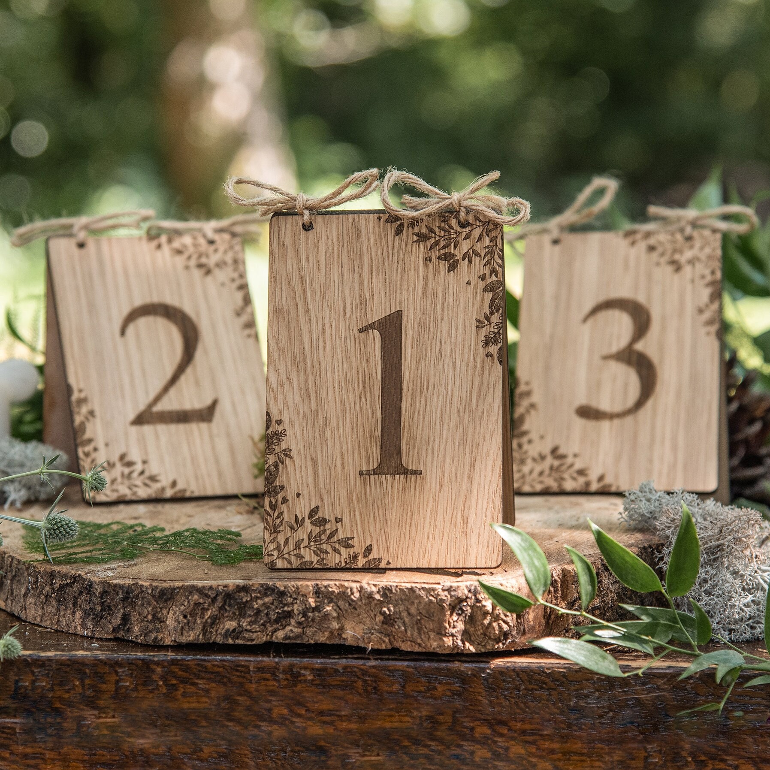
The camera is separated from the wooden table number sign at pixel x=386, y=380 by 47 cm.
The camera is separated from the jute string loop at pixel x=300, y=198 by 46 cm.
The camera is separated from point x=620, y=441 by 59 cm.
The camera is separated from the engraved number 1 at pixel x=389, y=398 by 47 cm.
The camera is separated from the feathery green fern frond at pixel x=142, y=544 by 50 cm.
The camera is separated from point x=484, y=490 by 47 cm.
